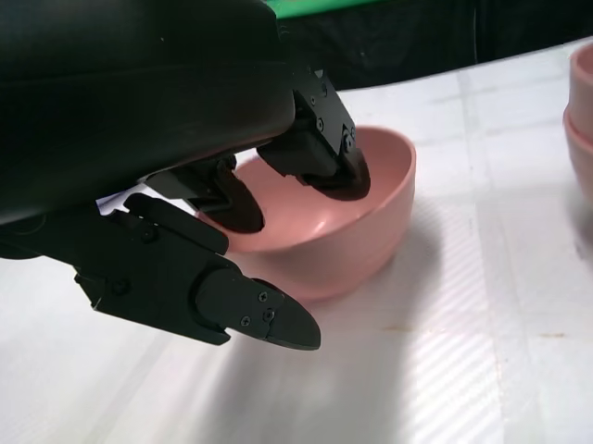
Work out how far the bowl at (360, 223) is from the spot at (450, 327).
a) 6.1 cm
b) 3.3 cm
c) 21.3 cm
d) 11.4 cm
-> a)
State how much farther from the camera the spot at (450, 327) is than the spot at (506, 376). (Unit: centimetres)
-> 2.4 cm
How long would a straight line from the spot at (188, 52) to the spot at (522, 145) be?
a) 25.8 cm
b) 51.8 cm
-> a)
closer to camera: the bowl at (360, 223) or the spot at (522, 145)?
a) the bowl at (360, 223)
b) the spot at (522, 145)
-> a)
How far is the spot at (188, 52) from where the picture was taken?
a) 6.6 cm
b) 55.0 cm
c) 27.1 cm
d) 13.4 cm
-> a)
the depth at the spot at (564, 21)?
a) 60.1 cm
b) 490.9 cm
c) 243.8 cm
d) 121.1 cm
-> a)
